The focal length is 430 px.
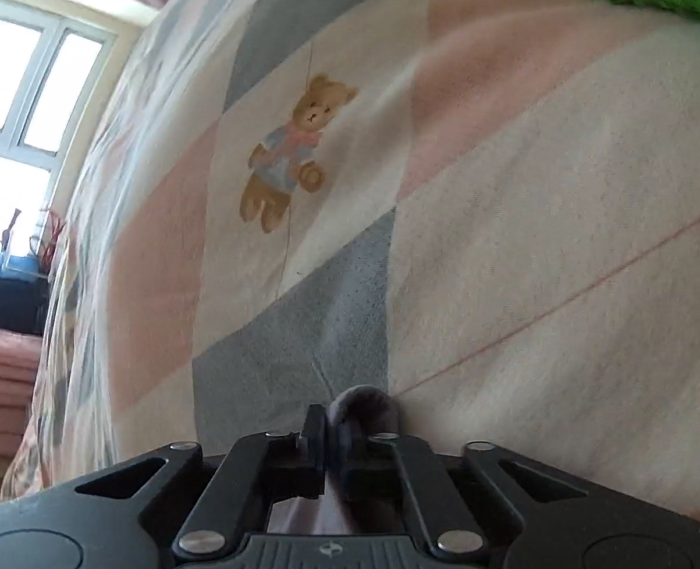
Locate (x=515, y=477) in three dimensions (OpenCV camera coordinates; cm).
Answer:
(3.5, 3.9, 8.0)

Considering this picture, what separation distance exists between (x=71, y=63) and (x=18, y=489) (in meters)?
2.07

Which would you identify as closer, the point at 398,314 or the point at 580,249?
the point at 580,249

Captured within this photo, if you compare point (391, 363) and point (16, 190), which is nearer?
point (391, 363)

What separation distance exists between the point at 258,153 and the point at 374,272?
10.5cm

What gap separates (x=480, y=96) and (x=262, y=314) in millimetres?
126

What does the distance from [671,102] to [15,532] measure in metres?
0.17

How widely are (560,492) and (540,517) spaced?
14 mm

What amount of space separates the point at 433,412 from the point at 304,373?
0.201ft

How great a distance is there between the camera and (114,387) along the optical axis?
0.28m

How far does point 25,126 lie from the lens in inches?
69.94

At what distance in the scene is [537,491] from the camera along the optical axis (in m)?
0.07

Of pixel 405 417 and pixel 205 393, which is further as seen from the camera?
pixel 205 393

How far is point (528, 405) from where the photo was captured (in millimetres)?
101

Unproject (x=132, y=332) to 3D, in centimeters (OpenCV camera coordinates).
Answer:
(-14.7, 3.0, 27.1)

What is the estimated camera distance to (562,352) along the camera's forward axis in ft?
0.32

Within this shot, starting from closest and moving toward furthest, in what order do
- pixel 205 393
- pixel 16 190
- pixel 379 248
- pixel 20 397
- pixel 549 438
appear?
pixel 549 438, pixel 379 248, pixel 205 393, pixel 20 397, pixel 16 190

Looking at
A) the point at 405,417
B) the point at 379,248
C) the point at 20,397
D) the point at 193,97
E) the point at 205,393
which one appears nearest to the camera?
the point at 405,417

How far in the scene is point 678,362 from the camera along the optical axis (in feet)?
0.25

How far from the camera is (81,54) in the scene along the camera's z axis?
1801mm

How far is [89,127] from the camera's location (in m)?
1.80

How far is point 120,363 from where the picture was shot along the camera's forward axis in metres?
0.28

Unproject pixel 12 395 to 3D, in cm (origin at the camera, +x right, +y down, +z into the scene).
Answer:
(-142.6, 43.6, 141.1)
